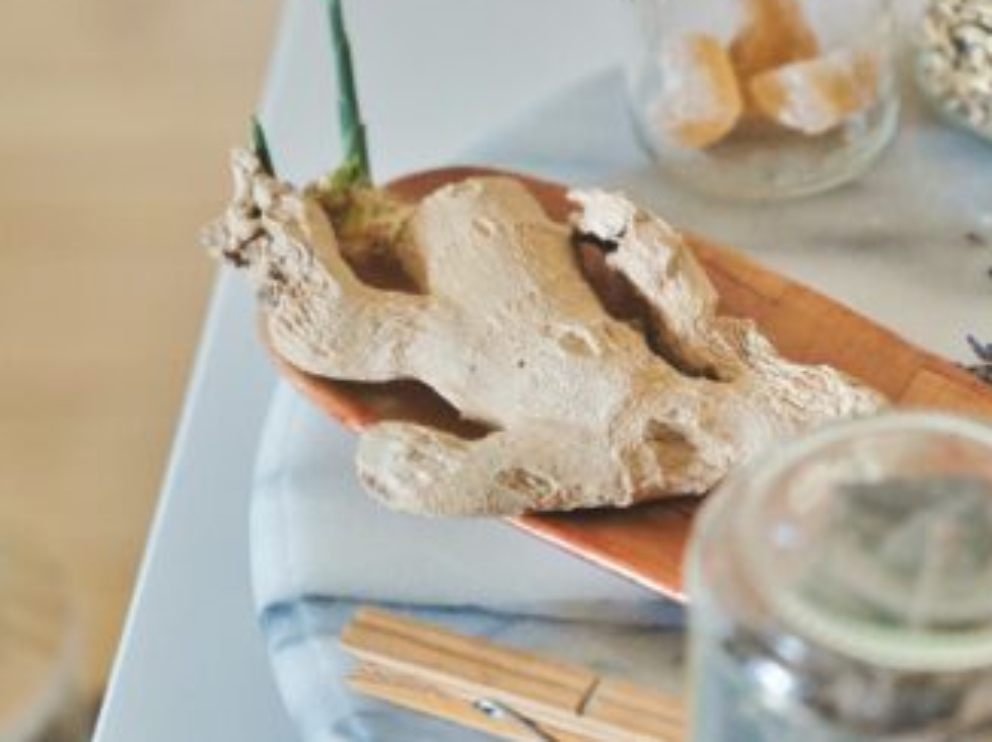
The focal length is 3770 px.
Operator: Planning a pinch grasp on the dried ginger root located at (524, 348): how wide is it?
Options: 3.8 inches | 1.3 inches | 2.2 inches
Robot: 2.2 inches
Operator: Tell me how long the dried ginger root located at (524, 348) is, end to end.
Options: 4.6 inches | 8.4 inches
Robot: 4.6 inches
Operator: In three-dimensional space, how far apart are the dried ginger root located at (524, 348) and the wooden stick located at (518, 697)?
Options: 2.4 inches | 4.5 inches
Robot: 2.4 inches
